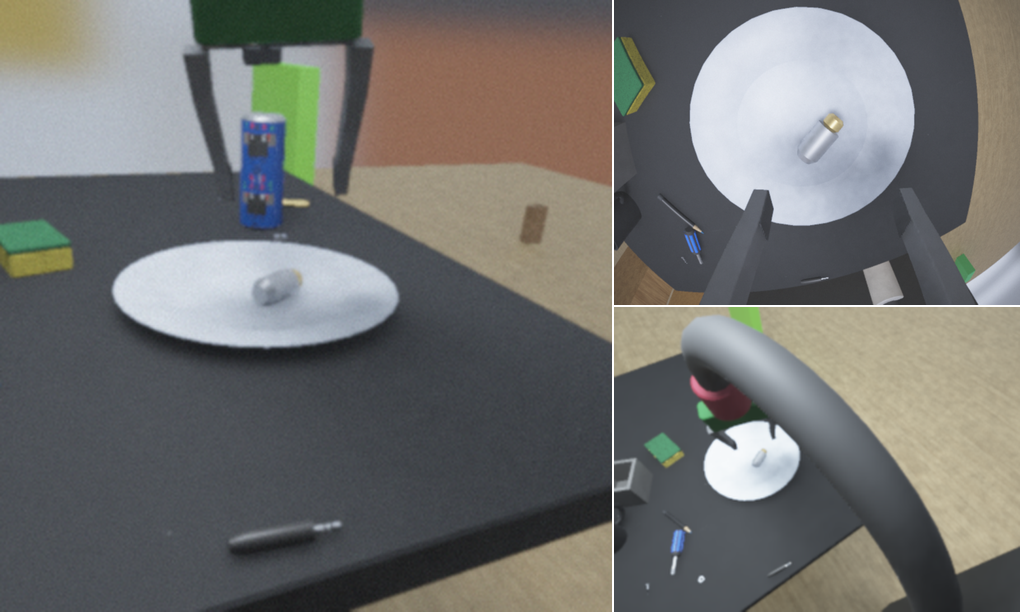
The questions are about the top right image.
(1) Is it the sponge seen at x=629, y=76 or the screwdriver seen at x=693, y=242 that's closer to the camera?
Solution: The sponge, I think.
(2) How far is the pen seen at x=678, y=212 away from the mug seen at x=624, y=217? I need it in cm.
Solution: About 11.6 cm apart.
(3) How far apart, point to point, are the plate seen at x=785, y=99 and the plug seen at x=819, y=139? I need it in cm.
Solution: My estimate is 5.3 cm.
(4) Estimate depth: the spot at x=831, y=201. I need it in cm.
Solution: That's 22.9 cm.
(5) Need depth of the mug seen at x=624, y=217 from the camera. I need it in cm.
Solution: It's roughly 18.9 cm from the lens.
